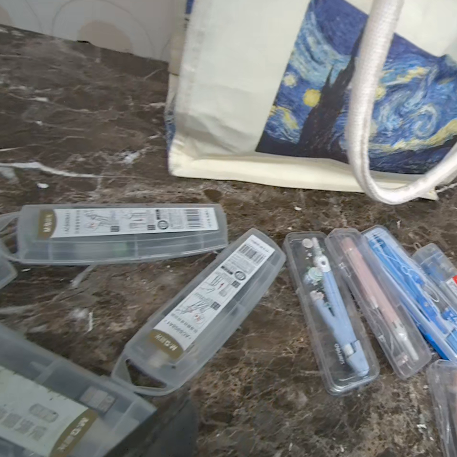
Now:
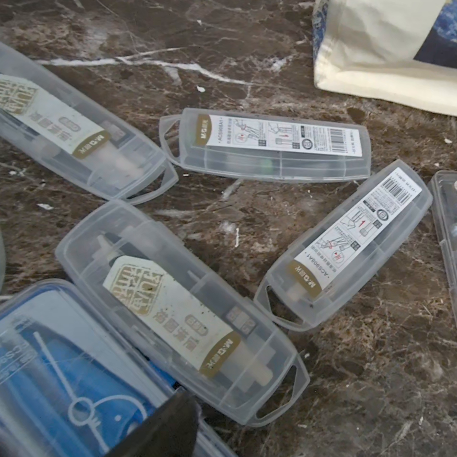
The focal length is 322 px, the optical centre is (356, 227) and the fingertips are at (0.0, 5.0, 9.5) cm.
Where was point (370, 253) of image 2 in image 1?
[230, 310]
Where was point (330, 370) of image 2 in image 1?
[199, 425]
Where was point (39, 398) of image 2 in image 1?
out of view
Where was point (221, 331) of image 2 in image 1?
[74, 412]
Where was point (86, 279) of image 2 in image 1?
out of view
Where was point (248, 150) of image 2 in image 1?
[99, 237]
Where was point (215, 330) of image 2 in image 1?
[67, 412]
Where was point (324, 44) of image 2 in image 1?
[176, 139]
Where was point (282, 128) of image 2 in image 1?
[136, 213]
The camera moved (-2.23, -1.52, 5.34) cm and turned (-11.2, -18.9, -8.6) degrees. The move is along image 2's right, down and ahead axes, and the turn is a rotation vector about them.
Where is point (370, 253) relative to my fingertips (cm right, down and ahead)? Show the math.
Match in image 1: (230, 310)
Lens distortion: small
Corrected for the turn = (230, 310) rotated by (11.2, 18.9, 8.6) degrees = (338, 231)
Disparity in x = 338 - 370 = -32 px
Pixels from centre = 338 - 356 = -18 px
Depth = (focal length * move right - pixels from centre * move ahead) / disparity = (322 * (-2.23) - (-18) * 5.34) / (-32) = (-718.06 - (-96.12)) / (-32) = -621.94 / (-32) = 19.4 cm
Right of the camera = (x - centre x) * depth / focal length = (370 - 356) * 19.4 / 322 = 0.8 cm
Down from the camera = (y - centre y) * depth / focal length = (253 - 227) * 19.4 / 322 = 1.6 cm
Offset = (right, down, depth) - fingertips = (0.8, 1.6, 19.4) - (0.0, 5.0, 9.5) = (0.8, -3.4, 9.9) cm
Between the fingers? no
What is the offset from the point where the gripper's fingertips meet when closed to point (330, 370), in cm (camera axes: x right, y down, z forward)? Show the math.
Match in image 1: (199, 425)
Lens distortion: small
Corrected for the turn = (199, 425) rotated by (11.2, 18.9, 8.6) degrees = (305, 319)
Disparity in y = 319 - 370 = -51 px
Pixels from centre = 319 - 227 = 92 px
Depth = (focal length * move down - pixels from centre * move ahead) / disparity = (322 * (-1.52) - 92 * 5.34) / (-51) = (-489.44 - 491.28) / (-51) = -980.72 / (-51) = 19.2 cm
Right of the camera: about -1.5 cm
Down from the camera: about 8.0 cm
Offset = (right, down, depth) - fingertips = (-1.5, 8.0, 19.2) - (0.0, 5.0, 9.5) = (-1.5, 3.0, 9.7) cm
Between the fingers? no
